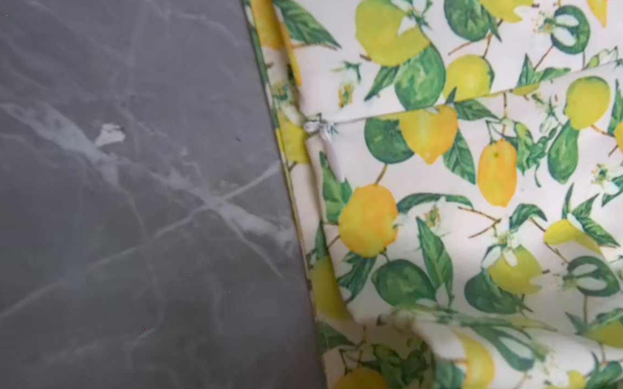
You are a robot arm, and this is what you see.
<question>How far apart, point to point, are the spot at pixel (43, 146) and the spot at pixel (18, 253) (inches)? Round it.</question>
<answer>approximately 1 in</answer>
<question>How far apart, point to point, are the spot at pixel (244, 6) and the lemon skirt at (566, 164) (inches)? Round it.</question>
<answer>approximately 5 in</answer>
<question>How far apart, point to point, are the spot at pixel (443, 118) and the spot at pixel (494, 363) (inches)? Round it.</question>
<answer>approximately 3 in</answer>
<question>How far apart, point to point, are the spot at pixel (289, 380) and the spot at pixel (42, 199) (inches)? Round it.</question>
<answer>approximately 3 in</answer>
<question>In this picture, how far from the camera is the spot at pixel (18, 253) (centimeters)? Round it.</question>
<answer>approximately 11 cm</answer>
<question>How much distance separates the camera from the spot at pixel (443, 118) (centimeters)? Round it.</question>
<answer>approximately 13 cm</answer>
